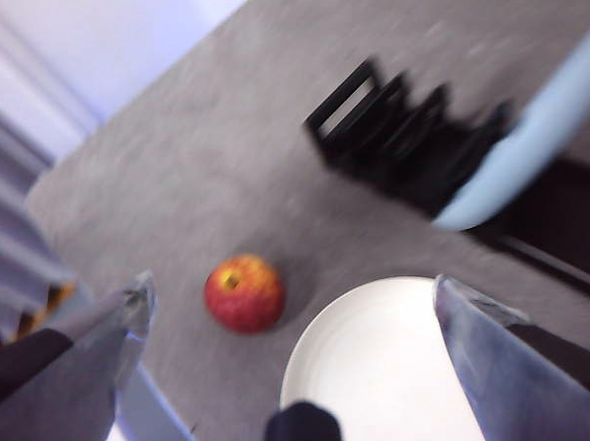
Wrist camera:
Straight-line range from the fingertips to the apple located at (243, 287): 288 mm.
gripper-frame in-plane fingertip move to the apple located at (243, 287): Left: 48 mm and down: 150 mm.
